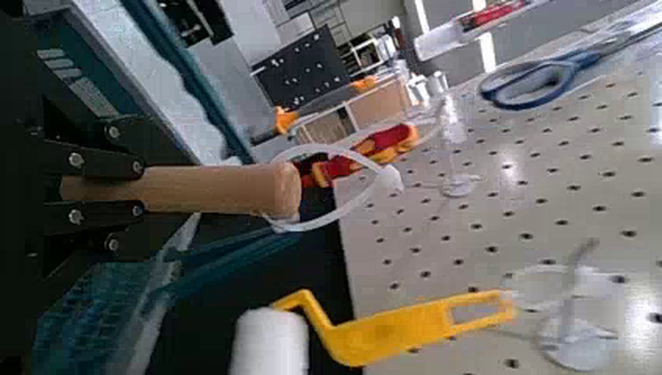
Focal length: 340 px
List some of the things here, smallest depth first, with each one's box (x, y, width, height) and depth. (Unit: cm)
1. yellow paint roller handle: [272, 291, 243, 76]; 17.4 cm
2. white paint roller: [230, 308, 78, 67]; 18.9 cm
3. blue scissors: [478, 23, 181, 88]; 27.5 cm
4. black pegboard: [253, 27, 97, 82]; 354.6 cm

